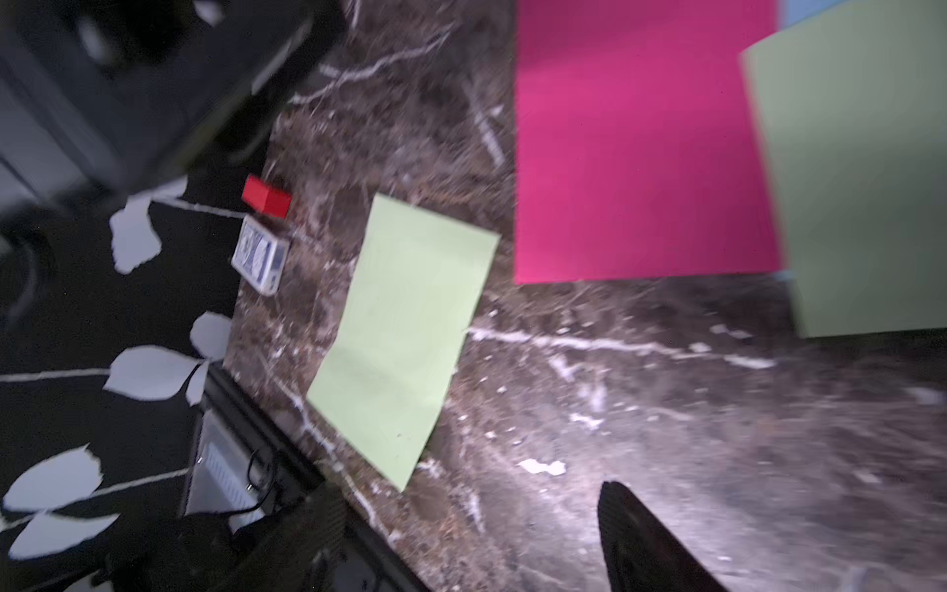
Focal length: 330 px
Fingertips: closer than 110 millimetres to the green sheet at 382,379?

no

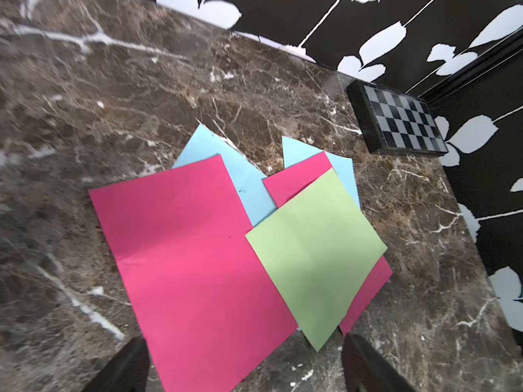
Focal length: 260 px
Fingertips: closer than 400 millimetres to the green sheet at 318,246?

yes

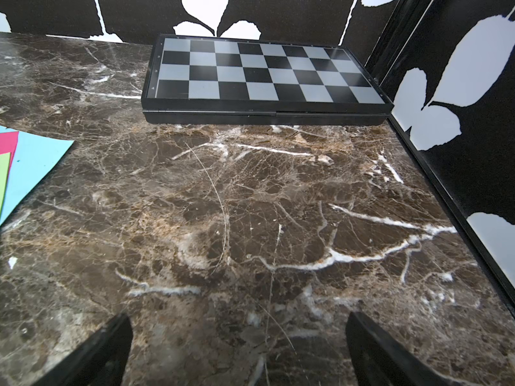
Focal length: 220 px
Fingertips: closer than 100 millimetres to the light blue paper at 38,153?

no

